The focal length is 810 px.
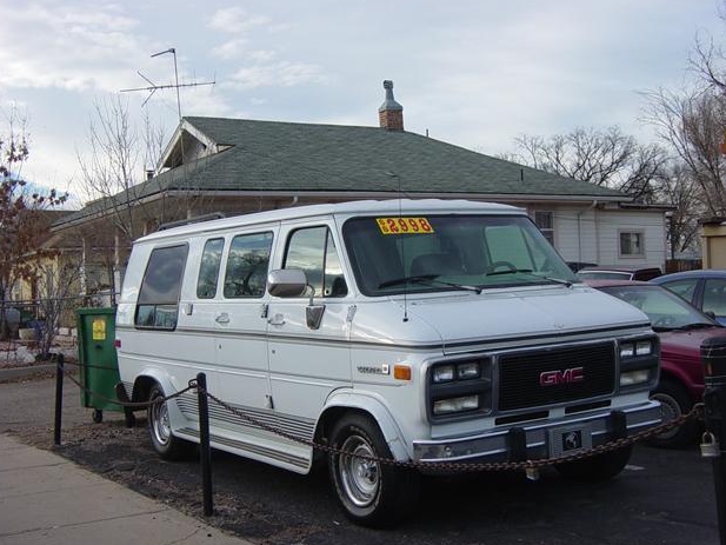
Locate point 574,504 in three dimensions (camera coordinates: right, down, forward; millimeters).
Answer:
(1568, 1716, 6004)

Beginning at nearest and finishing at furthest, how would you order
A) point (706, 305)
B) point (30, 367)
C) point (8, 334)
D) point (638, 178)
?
point (706, 305)
point (30, 367)
point (8, 334)
point (638, 178)

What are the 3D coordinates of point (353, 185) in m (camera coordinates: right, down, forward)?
(-0.23, -2.11, 19.68)

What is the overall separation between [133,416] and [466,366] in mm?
6565

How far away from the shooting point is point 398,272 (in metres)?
5.84

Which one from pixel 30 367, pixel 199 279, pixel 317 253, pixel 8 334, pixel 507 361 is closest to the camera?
pixel 507 361

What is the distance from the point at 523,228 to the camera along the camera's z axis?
6.70 metres

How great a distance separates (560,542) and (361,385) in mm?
1628

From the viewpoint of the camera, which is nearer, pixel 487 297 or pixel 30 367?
pixel 487 297

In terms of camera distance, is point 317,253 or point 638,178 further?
point 638,178

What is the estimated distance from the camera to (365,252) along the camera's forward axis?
595 cm

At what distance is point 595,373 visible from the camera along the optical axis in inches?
221

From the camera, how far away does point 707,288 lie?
9571 millimetres

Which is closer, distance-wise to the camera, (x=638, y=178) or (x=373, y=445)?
(x=373, y=445)

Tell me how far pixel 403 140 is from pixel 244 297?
18459 mm

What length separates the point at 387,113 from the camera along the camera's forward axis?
26.0 meters

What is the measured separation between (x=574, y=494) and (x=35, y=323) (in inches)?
578

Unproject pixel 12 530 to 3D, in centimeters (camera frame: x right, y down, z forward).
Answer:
(-273, 201, 633)

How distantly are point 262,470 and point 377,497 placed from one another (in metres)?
2.61

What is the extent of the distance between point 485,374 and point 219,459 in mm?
4190

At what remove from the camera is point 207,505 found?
6.30m

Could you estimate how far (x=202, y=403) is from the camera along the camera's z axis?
634 centimetres

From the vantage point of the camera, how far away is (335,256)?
6001 mm
